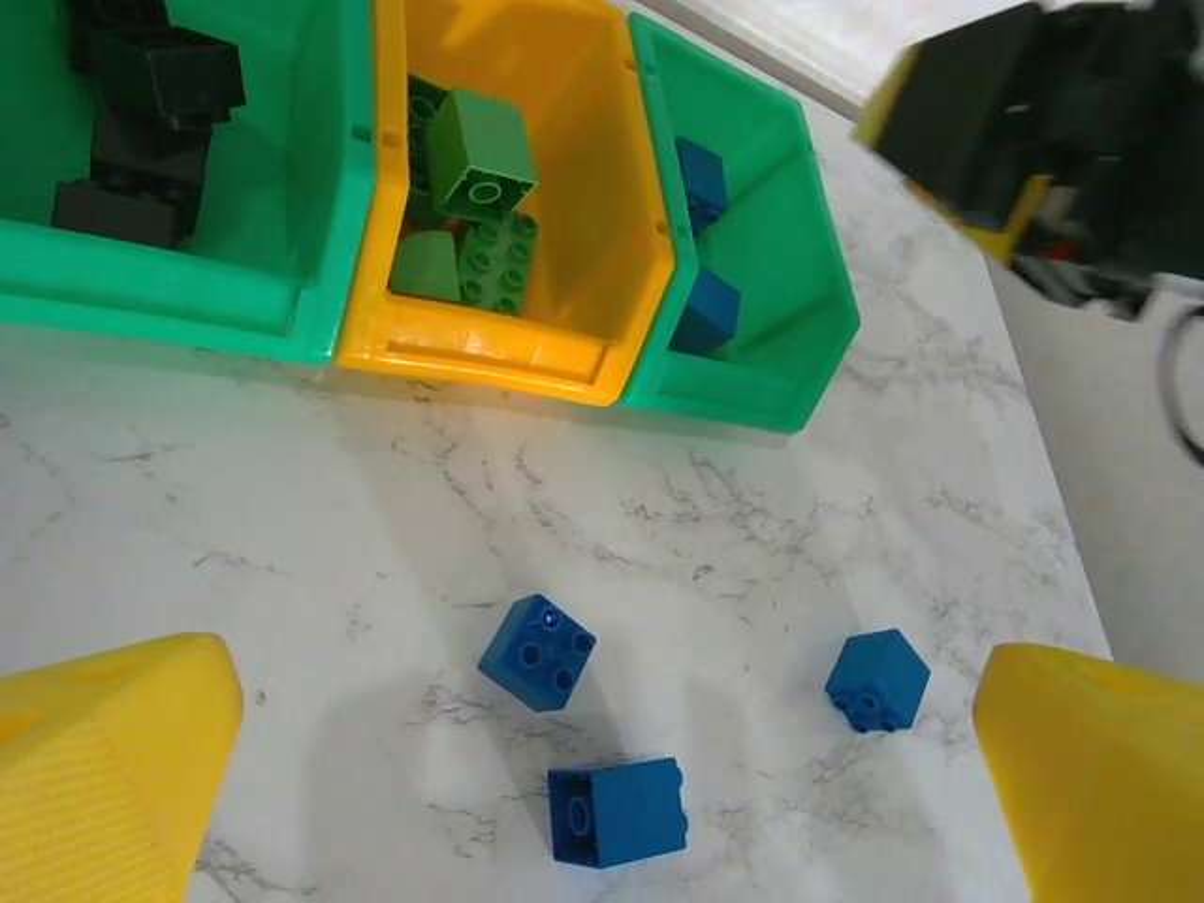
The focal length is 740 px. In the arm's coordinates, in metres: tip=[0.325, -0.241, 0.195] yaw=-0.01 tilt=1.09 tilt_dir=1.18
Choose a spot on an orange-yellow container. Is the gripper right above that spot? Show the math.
Orange-yellow container: at (557, 57)
Where the gripper would land: (273, 743)
Error right in the picture ≈ 0.052 m
Error up in the picture ≈ 0.298 m
Picture right, in the arm's axes = (cos(yaw), sin(yaw)) = (cos(-0.01), sin(-0.01)) = (1.000, -0.010)
Picture up, in the arm's axes = (-sin(yaw), cos(yaw)) = (0.010, 1.000)
Move = error right × picture right + error up × picture up = 0.052 × (1.000, -0.010) + 0.298 × (0.010, 1.000) = (0.055, 0.297) m
Target = tip + move = (0.325, -0.241) + (0.055, 0.297) = (0.380, 0.056) m
Length of the move = √(0.055² + 0.297²) = 0.302 m
Lined up (within 0.02 m)? 0.302 ≥ 0.02, so no
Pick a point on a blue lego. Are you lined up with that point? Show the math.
Blue lego: at (616, 813)
Where the gripper would land: (273, 743)
Error right in the picture ≈ 0.110 m
Error up in the picture ≈ -0.017 m
Picture right, in the arm's axes = (cos(yaw), sin(yaw)) = (cos(-0.01), sin(-0.01)) = (1.000, -0.010)
Picture up, in the arm's axes = (-sin(yaw), cos(yaw)) = (0.010, 1.000)
Move = error right × picture right + error up × picture up = 0.110 × (1.000, -0.010) + (-0.017) × (0.010, 1.000) = (0.110, -0.018) m
Target = tip + move = (0.325, -0.241) + (0.110, -0.018) = (0.435, -0.259) m
Length of the move = √(0.110² + (-0.018)²) = 0.111 m
Lined up (within 0.02 m)? 0.111 ≥ 0.02, so no
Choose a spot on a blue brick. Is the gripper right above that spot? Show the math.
Blue brick: at (537, 657)
Where the gripper would land: (273, 743)
Error right in the picture ≈ 0.081 m
Error up in the picture ≈ 0.034 m
Picture right, in the arm's axes = (cos(yaw), sin(yaw)) = (cos(-0.01), sin(-0.01)) = (1.000, -0.010)
Picture up, in the arm's axes = (-sin(yaw), cos(yaw)) = (0.010, 1.000)
Move = error right × picture right + error up × picture up = 0.081 × (1.000, -0.010) + 0.034 × (0.010, 1.000) = (0.081, 0.033) m
Target = tip + move = (0.325, -0.241) + (0.081, 0.033) = (0.406, -0.208) m
Length of the move = √(0.081² + 0.033²) = 0.087 m
Lined up (within 0.02 m)? 0.087 ≥ 0.02, so no
